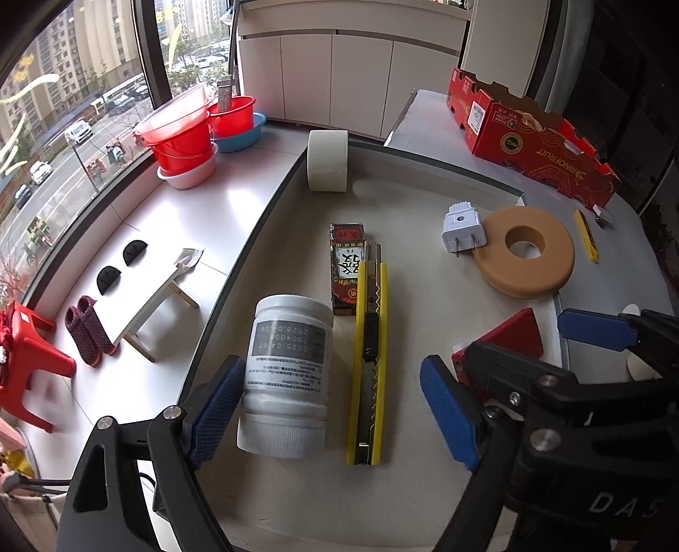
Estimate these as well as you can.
**To grasp the white plastic jar seen at column 281, row 422, what opening width is needed? Reply in plain English.**
A gripper closing on the white plastic jar seen at column 281, row 422 needs an opening of about 4 cm.

**At what distance from the camera does the white plastic jar seen at column 281, row 422 appear? Reply in plain English.**
Seen from the camera, the white plastic jar seen at column 281, row 422 lies at a depth of 9 cm.

